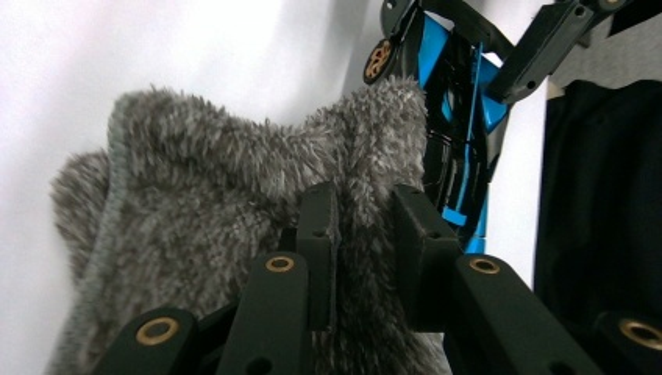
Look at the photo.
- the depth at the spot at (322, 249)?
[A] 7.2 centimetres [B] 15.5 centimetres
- A
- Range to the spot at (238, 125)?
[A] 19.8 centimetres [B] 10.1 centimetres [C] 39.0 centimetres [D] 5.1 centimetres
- B
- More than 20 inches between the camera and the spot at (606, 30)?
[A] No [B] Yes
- B
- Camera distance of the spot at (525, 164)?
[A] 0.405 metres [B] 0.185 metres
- B
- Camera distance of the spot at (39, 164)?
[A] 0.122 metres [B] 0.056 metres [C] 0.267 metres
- A
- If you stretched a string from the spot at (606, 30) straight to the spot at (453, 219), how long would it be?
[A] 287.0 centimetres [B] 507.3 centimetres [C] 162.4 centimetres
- C
